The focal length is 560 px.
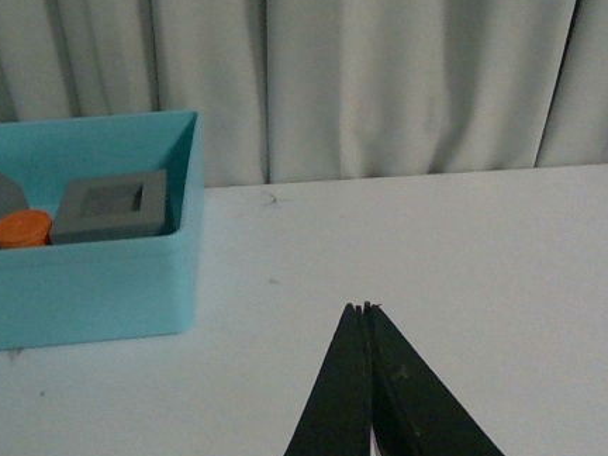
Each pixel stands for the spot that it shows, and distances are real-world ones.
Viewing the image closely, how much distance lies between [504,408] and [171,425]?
0.23 metres

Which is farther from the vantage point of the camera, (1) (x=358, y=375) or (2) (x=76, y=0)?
(2) (x=76, y=0)

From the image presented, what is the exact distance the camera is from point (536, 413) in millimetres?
400

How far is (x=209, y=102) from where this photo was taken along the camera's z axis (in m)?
0.59

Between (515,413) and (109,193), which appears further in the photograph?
(109,193)

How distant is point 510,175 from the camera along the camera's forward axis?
2.156ft

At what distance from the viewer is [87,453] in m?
0.38

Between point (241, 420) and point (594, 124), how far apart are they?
504mm

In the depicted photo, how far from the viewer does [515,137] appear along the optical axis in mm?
639

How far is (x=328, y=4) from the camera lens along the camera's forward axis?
0.53 m

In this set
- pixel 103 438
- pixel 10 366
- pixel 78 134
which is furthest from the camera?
pixel 78 134

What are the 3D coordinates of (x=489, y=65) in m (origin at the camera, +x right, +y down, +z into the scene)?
(0.194, -0.171, 0.579)

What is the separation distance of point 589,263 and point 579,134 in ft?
0.60

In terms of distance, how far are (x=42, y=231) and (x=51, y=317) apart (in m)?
0.07

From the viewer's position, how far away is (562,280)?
0.51 meters

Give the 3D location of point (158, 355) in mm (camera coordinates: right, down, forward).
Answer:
(-115, 100, 446)

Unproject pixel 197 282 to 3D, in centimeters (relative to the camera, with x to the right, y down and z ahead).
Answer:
(-9.7, 4.9, 51.5)

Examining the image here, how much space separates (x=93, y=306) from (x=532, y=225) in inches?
16.75

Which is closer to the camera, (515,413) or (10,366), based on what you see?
(515,413)

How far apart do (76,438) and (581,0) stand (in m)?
0.59

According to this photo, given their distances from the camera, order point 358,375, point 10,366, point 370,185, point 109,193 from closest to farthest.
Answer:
point 358,375 → point 10,366 → point 109,193 → point 370,185

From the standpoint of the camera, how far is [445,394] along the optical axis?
0.254 ft

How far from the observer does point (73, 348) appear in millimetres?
453
